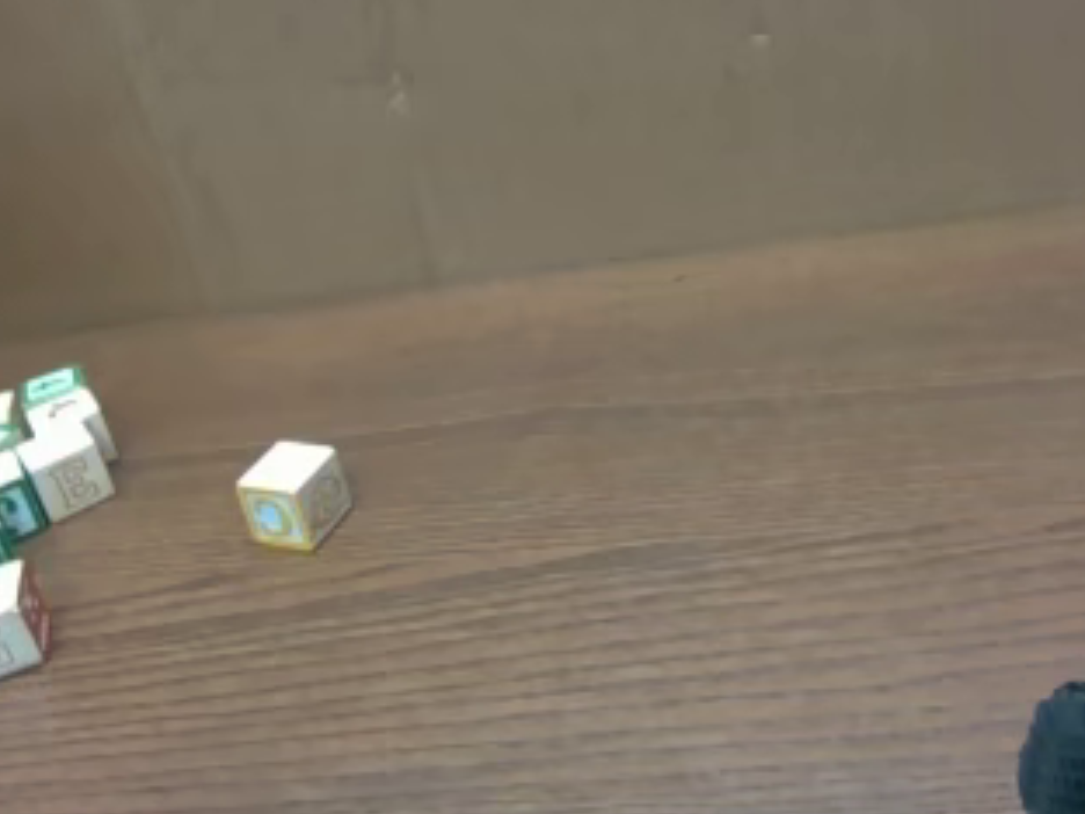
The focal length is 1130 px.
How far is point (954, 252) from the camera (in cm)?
56.1
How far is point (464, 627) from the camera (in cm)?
38.5
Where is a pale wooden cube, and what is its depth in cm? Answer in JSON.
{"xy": [293, 488], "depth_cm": 43.3}
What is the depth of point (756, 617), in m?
0.359
